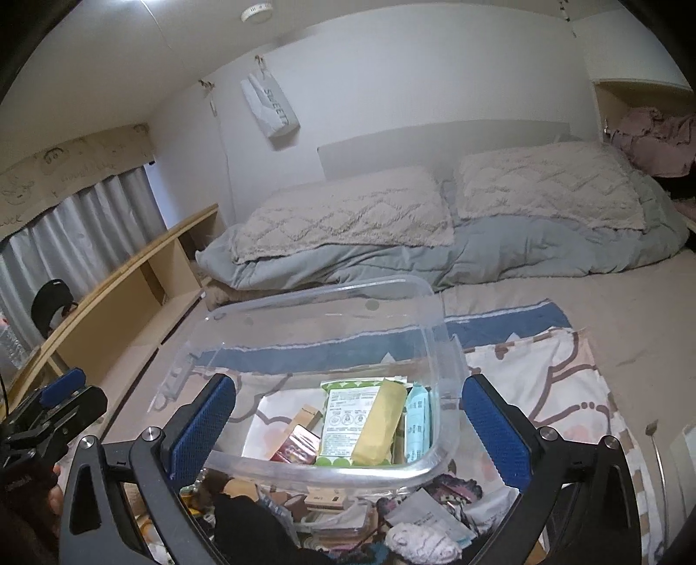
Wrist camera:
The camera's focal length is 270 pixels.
camera-to-pale blue packet at (x=418, y=424) distance: 29.3 cm.
3D dist the pale blue packet at (x=418, y=424) to the spot at pixel (x=277, y=162): 108.9 cm.
distance from camera to the spot at pixel (x=561, y=421): 27.3 cm.
lens-to-spot at pixel (x=313, y=159) distance: 98.7 cm.
the spot at pixel (x=549, y=122)–the spot at pixel (x=194, y=244) distance: 182.6 cm.
the spot at pixel (x=222, y=329)/the spot at pixel (x=200, y=226) farther from lens: The spot at pixel (x=200, y=226).
depth at the spot at pixel (x=194, y=244): 124.9 cm.
camera-to-spot at pixel (x=277, y=162) distance: 100.3 cm.
